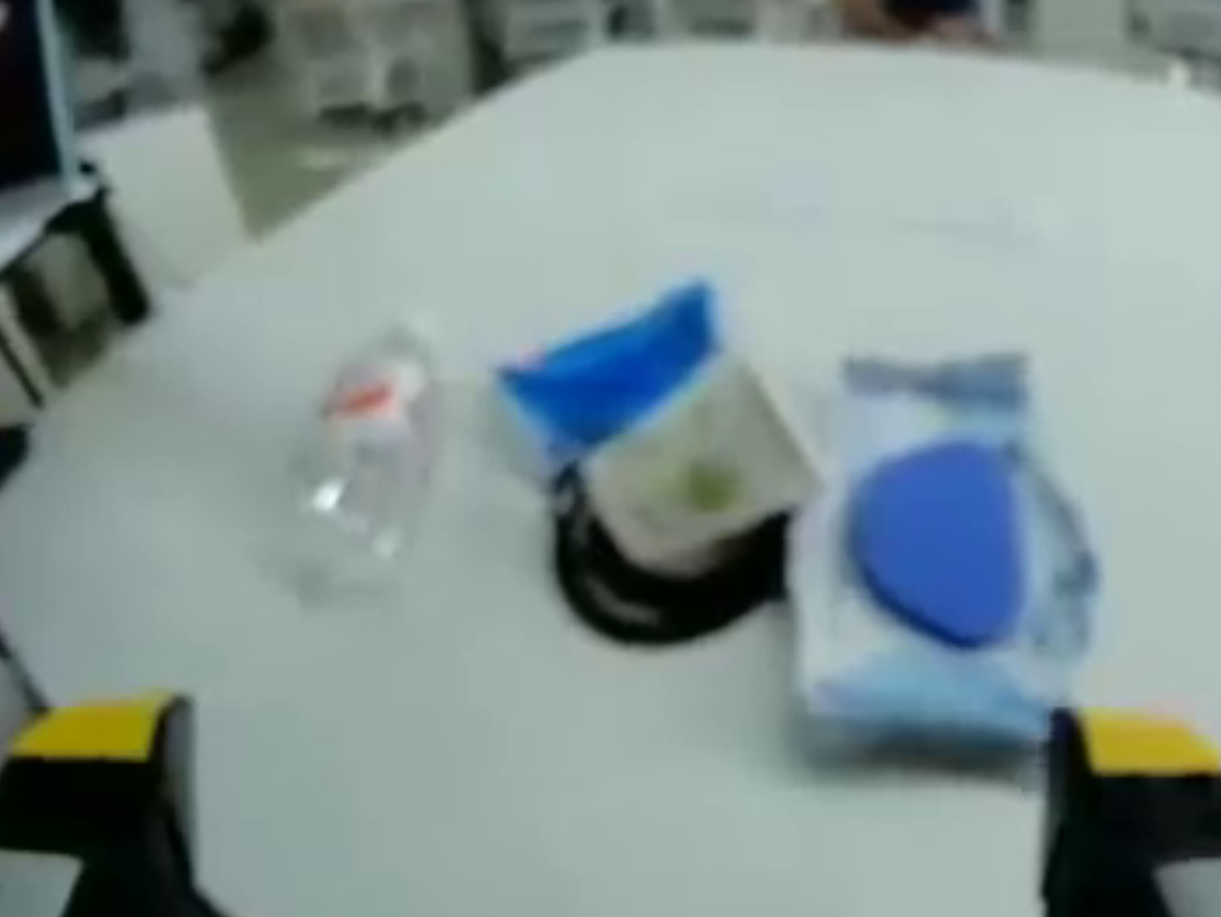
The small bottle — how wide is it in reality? Something like 2.4 inches.
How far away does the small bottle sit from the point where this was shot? The camera is 13.0 inches from the small bottle.
